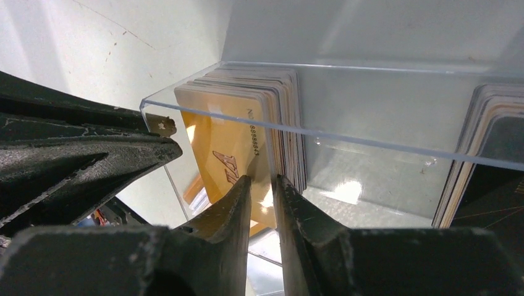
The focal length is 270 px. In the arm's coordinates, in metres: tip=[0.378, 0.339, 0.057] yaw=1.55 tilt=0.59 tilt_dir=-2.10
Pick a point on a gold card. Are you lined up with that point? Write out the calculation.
Gold card: at (228, 148)
Spot straight below the gripper: (263, 179)
Error right in the image ≈ -0.018 m
Error up in the image ≈ 0.019 m
Image right, in the arm's axes = (cos(yaw), sin(yaw)) = (cos(1.55), sin(1.55)) = (0.021, 1.000)
Image up, in the arm's axes = (-sin(yaw), cos(yaw)) = (-1.000, 0.021)
Move = error right · image right + error up · image up = -0.018 · (0.021, 1.000) + 0.019 · (-1.000, 0.021) = (-0.019, -0.018) m
New position = tip + move = (0.378, 0.339) + (-0.019, -0.018) = (0.359, 0.321) m
Distance to move = √((-0.019)² + (-0.018)²) = 0.026 m
Lined up (within 0.02 m)? 0.026 ≥ 0.02, so no
